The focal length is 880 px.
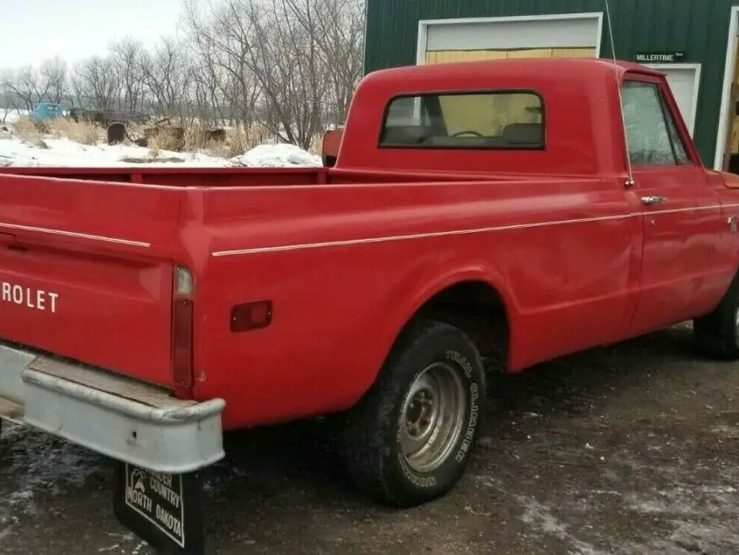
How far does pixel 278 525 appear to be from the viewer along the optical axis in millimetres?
3326

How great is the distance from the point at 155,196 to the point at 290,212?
436 millimetres

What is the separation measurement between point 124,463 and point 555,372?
11.2ft

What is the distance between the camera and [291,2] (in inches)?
1027

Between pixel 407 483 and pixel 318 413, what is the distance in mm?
591

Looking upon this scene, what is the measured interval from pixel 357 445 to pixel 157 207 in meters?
1.23

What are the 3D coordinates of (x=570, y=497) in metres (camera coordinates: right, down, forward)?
(0.84, 0.92, 3.74)

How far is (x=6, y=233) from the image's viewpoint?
3020 mm

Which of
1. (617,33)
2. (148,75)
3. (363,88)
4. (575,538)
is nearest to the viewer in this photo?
(575,538)

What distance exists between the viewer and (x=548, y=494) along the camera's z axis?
375cm

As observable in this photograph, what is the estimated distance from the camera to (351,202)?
9.96 ft

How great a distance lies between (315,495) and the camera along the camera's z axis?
3616 mm

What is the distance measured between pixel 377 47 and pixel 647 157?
37.3ft

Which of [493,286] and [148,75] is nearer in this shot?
[493,286]

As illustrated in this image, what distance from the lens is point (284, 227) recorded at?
109 inches

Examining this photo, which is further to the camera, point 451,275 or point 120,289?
point 451,275

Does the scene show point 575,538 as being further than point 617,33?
No

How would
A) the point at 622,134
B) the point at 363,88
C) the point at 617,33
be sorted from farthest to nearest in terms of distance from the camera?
the point at 617,33 → the point at 363,88 → the point at 622,134

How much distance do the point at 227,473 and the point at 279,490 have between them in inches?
10.9

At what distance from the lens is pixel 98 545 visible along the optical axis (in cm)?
308

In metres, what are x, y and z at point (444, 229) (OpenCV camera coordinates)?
(0.29, -0.19, 3.39)

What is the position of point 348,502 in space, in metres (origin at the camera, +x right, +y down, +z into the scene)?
(-0.09, 0.91, 3.56)

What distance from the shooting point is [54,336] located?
2.93 meters
